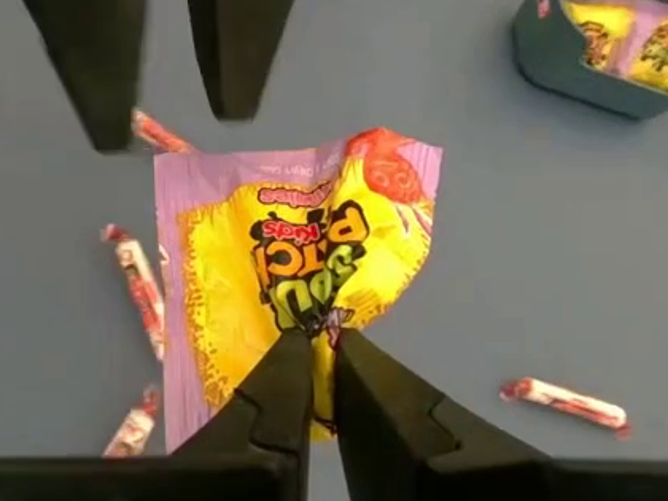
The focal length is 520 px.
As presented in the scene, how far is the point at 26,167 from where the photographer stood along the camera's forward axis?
0.825 feet

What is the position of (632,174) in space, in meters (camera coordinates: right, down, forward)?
(0.230, -0.059, 0.430)

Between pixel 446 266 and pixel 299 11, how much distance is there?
8.17 inches

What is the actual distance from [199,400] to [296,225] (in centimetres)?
4.4

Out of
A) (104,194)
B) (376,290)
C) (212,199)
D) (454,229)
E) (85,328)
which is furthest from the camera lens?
(454,229)

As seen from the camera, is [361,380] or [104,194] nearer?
[361,380]

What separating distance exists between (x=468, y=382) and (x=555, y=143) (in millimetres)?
213

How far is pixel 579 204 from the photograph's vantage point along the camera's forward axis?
394 mm

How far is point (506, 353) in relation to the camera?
0.316m

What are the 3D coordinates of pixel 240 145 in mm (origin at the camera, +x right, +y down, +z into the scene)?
(-56, -63, 305)

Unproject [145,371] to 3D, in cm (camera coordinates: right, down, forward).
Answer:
(-9.0, 5.7, 23.5)

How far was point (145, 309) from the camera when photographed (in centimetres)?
23.8

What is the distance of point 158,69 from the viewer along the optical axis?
1.004ft

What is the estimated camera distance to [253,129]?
313 mm

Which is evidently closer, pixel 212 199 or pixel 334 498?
pixel 212 199

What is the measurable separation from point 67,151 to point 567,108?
374 mm

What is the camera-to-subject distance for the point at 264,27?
4.51 inches

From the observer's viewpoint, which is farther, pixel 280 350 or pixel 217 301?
pixel 217 301

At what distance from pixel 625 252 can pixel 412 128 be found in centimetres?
17.7

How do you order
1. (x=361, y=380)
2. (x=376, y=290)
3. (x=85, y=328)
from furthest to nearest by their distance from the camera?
(x=85, y=328), (x=376, y=290), (x=361, y=380)

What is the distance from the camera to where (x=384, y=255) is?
0.111 metres

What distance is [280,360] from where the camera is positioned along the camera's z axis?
0.088 meters

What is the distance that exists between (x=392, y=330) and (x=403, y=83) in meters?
0.185
